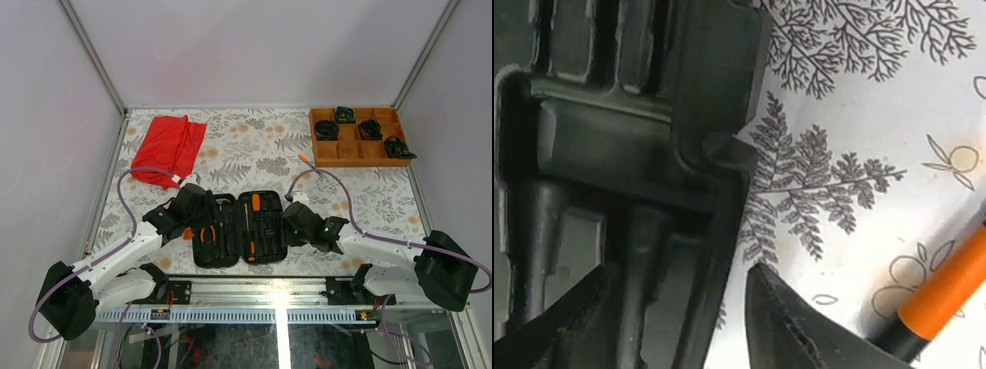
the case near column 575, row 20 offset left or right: 1 in left
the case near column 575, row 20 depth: 6 in
